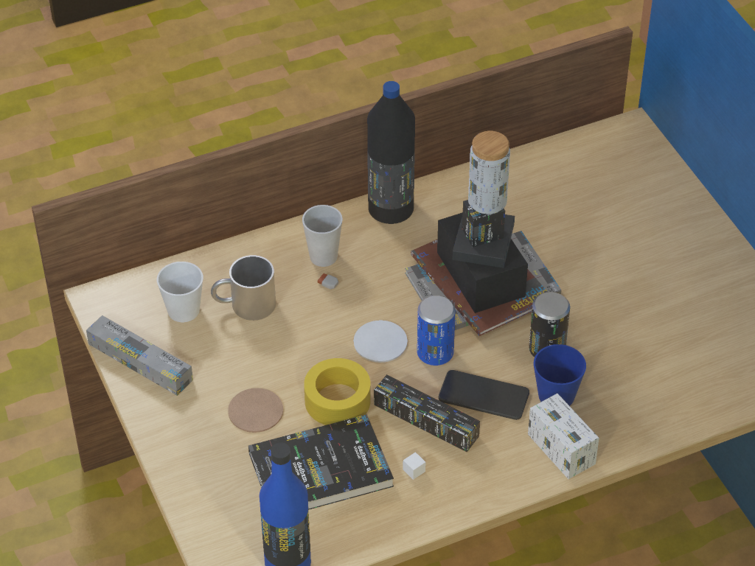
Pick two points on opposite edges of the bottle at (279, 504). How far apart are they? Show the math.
Physical span ≈ 7.3 cm
Opposite edges: (260, 505), (307, 503)
Span in the image = √((307 - 260)² + (505 - 503)²) = 47 px
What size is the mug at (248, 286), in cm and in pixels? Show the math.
Physical span ≈ 10.7 cm
Opposite edges: (230, 269), (273, 309)
Span in the image = √((273 - 230)² + (309 - 269)²) = 59 px
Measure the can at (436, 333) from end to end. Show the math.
Physical span ≈ 13.0 cm
Opposite edges: (436, 295), (436, 365)
Span in the image = 365 - 295 = 70 px
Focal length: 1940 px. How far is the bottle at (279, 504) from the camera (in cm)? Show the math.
Depth = focal length · physical span / span in the image = 1940 · 7.3 / 47 = 301.3 cm
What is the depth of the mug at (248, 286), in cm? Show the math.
Depth = focal length · physical span / span in the image = 1940 · 10.7 / 59 = 351.8 cm
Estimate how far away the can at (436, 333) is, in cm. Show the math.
Depth = focal length · physical span / span in the image = 1940 · 13.0 / 70 = 360.3 cm
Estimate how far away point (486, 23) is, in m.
5.121
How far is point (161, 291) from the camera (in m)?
3.470
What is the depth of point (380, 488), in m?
3.267
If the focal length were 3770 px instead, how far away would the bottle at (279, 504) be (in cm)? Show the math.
Depth = focal length · physical span / span in the image = 3770 · 7.3 / 47 = 585.6 cm
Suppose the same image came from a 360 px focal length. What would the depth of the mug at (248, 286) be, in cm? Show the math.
Depth = focal length · physical span / span in the image = 360 · 10.7 / 59 = 65.3 cm
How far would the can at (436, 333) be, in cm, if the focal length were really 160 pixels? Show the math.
Depth = focal length · physical span / span in the image = 160 · 13.0 / 70 = 29.7 cm
